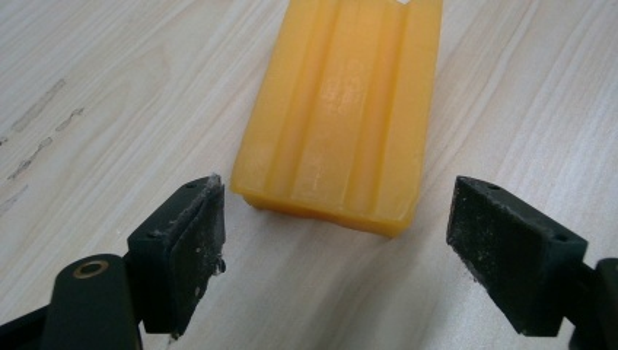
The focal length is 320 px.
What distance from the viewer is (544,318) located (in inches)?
2.65

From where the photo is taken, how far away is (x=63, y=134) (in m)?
0.18

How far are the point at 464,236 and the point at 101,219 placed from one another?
0.531 feet

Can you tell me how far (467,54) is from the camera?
16.8 centimetres

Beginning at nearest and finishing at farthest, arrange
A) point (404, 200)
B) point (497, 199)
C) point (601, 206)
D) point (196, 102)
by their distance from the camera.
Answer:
point (497, 199) < point (404, 200) < point (601, 206) < point (196, 102)

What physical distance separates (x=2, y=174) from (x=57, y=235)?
0.05m

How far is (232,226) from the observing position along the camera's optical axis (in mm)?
149

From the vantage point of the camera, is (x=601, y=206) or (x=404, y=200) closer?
(x=404, y=200)

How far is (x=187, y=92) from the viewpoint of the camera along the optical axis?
177 millimetres

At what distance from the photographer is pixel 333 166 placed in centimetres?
12.2

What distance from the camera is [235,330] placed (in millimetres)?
133

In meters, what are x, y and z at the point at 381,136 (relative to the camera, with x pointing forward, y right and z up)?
(0.125, 0.028, 0.015)

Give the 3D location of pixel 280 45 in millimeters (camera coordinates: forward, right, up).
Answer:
(144, -13, 59)

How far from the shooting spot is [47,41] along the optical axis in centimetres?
20.1

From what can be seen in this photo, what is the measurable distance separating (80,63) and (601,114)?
0.28 metres

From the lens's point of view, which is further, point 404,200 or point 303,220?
point 303,220

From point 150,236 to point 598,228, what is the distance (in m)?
0.17

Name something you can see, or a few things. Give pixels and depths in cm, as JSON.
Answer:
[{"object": "block", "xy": [343, 110], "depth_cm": 13.0}]
